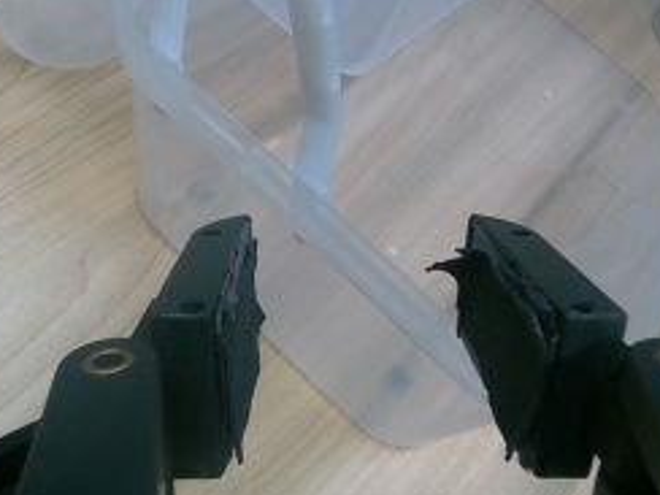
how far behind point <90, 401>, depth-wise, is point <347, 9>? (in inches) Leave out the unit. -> 2.9
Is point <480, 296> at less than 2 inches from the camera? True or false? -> false
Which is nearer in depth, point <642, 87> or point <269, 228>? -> point <269, 228>
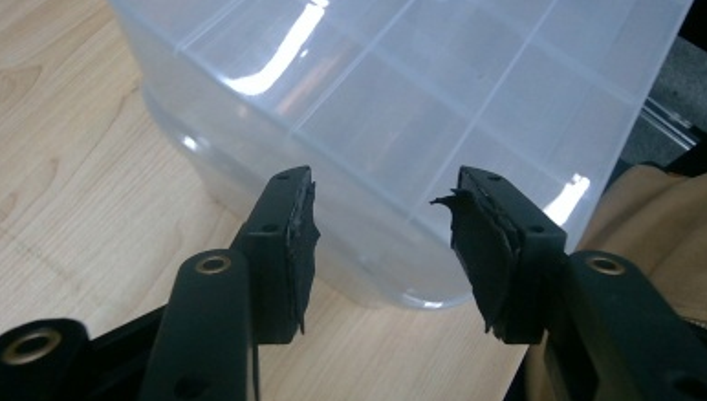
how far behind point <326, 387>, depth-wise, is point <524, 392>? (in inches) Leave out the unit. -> 2.6
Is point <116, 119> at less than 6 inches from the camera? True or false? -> false
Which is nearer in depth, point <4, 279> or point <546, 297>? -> point <546, 297>
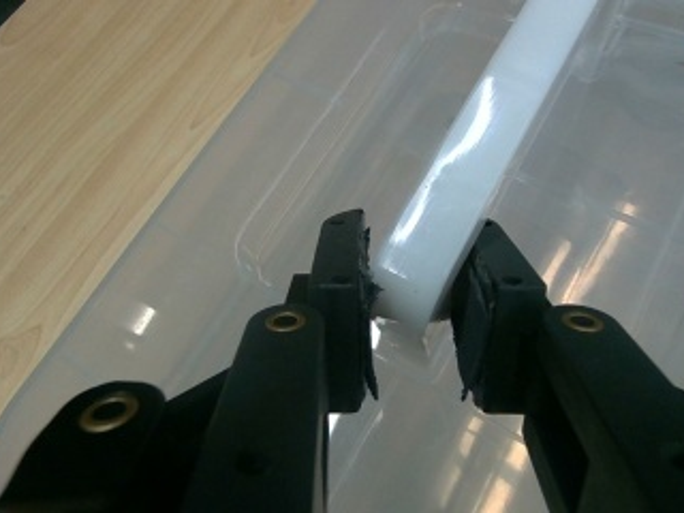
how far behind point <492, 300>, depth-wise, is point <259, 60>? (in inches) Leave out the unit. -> 11.4
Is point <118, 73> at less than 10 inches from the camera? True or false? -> false
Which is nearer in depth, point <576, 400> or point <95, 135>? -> point <576, 400>
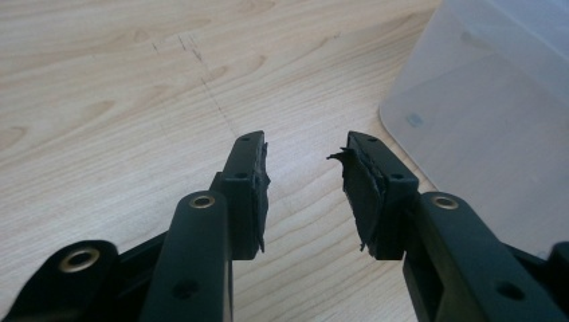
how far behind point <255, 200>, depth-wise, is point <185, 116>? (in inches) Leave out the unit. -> 4.4
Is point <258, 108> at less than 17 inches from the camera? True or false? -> true
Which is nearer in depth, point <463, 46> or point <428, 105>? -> point <463, 46>
